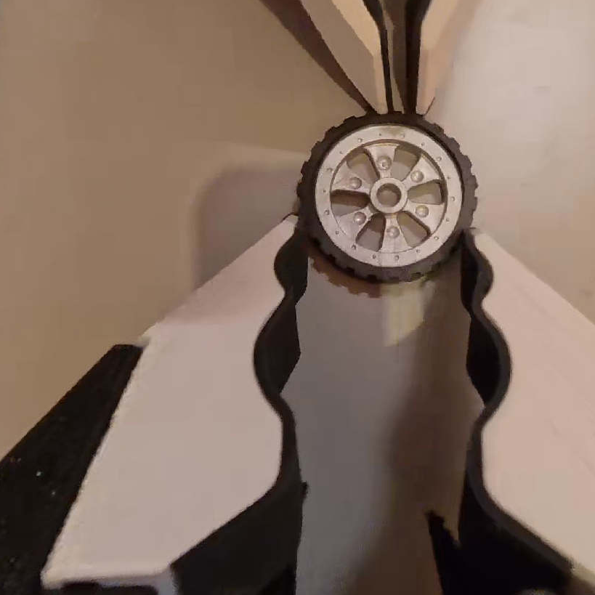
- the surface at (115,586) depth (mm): 66
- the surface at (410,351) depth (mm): 151
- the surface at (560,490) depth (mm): 67
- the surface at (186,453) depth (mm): 79
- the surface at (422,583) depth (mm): 143
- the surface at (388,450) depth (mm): 149
